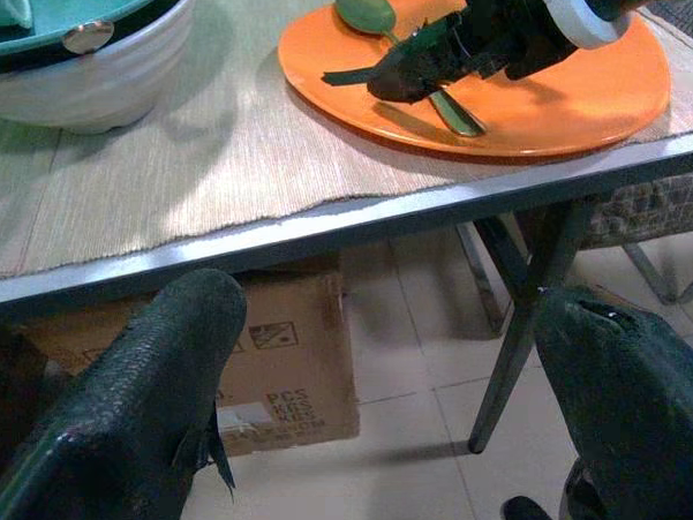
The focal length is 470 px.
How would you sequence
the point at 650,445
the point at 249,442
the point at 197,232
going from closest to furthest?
the point at 650,445
the point at 197,232
the point at 249,442

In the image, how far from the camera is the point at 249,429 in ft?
2.526

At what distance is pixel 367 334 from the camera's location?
887mm

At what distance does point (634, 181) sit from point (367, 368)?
2.189 feet

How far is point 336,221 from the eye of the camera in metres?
0.233

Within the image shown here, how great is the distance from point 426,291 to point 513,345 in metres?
0.371

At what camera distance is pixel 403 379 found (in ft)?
2.788

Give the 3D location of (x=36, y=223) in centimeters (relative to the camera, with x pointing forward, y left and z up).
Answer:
(24.5, 16.3, 1.9)

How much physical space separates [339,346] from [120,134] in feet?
1.242

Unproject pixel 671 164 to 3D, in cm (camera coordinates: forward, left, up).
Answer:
(24.4, -17.1, 5.0)

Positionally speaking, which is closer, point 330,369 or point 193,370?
point 193,370

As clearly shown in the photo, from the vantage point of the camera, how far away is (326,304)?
50.0 centimetres

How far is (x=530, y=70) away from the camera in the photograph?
0.214 meters

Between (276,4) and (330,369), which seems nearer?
(276,4)

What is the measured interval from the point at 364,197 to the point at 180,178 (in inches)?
3.99

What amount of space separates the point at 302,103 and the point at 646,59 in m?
0.202

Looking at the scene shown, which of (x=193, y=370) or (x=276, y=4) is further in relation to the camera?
(x=276, y=4)

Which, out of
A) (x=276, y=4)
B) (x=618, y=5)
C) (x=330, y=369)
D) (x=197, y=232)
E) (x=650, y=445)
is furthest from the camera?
(x=330, y=369)

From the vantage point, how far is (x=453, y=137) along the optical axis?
24.2cm

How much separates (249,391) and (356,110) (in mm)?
506

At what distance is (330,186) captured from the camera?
242 mm

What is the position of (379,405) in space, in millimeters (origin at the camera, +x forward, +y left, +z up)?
(834, -59, -259)

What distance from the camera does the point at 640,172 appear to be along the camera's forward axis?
24.4 cm
